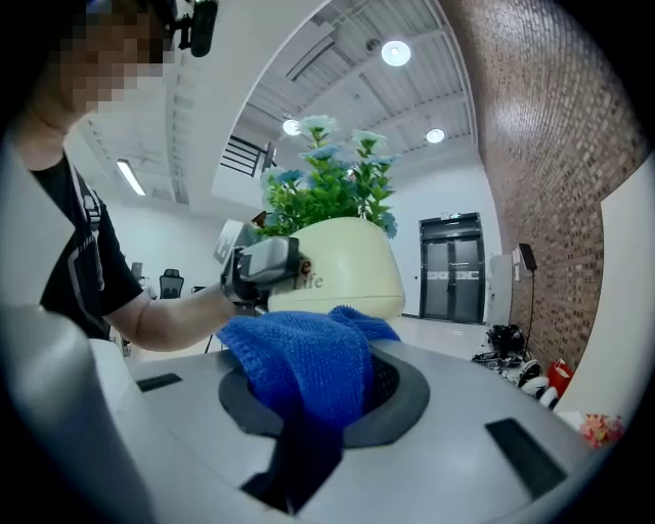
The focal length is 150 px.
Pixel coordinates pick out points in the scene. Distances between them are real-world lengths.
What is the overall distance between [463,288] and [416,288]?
1483 millimetres

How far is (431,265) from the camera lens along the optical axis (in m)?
4.478

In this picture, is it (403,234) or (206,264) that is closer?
(206,264)

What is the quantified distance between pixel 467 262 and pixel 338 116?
6004 mm

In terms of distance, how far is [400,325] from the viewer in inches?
151.51

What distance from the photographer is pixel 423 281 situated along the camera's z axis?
4.582 m

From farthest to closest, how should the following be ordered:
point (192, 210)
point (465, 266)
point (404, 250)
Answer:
point (404, 250) → point (465, 266) → point (192, 210)

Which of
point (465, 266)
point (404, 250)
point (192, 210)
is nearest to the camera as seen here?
point (192, 210)

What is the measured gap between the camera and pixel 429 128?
363.9cm

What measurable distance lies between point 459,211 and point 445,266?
180.1 centimetres

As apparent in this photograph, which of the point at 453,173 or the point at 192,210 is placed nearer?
the point at 192,210

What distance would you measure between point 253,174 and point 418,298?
580.5cm

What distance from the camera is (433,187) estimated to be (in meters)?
4.420

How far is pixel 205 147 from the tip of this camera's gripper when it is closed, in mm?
2158

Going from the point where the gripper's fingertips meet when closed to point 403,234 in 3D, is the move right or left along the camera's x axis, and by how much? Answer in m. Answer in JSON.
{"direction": "right", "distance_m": 2.731}

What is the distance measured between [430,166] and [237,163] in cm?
602.8

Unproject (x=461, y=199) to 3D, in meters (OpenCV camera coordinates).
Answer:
(4.238, -1.884, 3.802)

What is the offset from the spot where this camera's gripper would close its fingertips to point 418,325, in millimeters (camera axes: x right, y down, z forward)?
(2585, 1858, 3699)

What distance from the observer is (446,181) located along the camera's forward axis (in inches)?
161.47

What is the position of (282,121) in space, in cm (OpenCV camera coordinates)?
(-145.3, -454.3, 401.0)

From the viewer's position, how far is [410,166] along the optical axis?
16.275ft

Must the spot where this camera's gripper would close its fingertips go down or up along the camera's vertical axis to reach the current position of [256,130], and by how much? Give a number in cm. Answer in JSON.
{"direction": "up", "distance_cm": 434.3}

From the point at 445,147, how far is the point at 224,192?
270.59 inches

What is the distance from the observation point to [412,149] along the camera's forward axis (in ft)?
15.714

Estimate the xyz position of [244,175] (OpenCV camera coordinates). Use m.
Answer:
(-1.654, -1.660, 2.655)

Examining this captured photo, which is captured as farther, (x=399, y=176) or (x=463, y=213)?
(x=399, y=176)

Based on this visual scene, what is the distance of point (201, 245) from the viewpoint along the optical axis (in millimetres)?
3210
